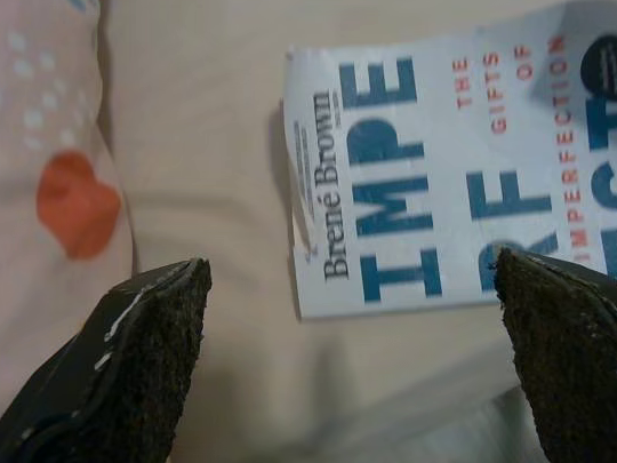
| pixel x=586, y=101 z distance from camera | 224 millimetres. |
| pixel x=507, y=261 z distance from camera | 100 millimetres. |
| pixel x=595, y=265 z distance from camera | 225 millimetres. |
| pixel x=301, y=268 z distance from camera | 247 millimetres. |
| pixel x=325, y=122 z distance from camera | 246 millimetres. |
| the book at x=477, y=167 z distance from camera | 237 millimetres. |
